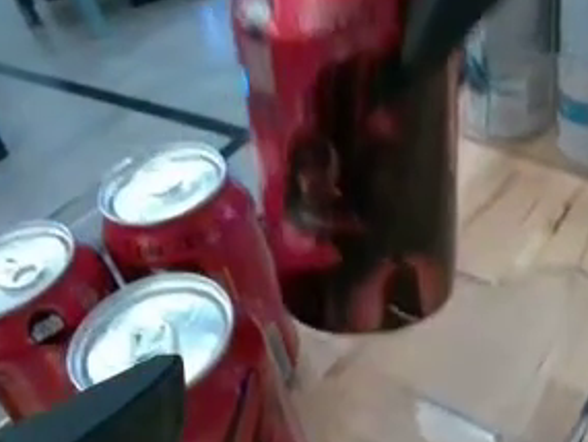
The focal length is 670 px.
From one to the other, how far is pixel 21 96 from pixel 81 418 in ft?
10.34

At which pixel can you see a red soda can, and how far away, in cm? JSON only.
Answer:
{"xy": [347, 145], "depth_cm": 17.8}

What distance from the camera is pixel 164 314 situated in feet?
0.72

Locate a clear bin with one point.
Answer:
(566, 345)

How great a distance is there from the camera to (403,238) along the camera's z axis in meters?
0.19

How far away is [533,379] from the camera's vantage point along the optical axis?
31.1 centimetres

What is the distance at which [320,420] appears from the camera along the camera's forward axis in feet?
1.07

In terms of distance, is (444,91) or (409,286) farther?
(409,286)

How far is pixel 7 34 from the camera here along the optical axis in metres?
3.64

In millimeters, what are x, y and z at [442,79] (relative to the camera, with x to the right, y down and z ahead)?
(39, -36, 174)

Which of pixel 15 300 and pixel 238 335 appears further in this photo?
pixel 15 300

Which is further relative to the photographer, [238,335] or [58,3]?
[58,3]

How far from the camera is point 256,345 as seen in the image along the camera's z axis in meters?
0.22

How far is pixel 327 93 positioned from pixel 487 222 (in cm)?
26.3

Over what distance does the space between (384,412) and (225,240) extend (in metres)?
0.12

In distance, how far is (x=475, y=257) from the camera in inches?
15.26

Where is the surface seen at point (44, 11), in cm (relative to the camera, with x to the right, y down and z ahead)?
(-131.6, -110.6, 378.4)

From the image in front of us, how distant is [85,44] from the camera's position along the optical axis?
328.3cm

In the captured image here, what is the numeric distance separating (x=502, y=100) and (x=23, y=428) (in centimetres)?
41.5
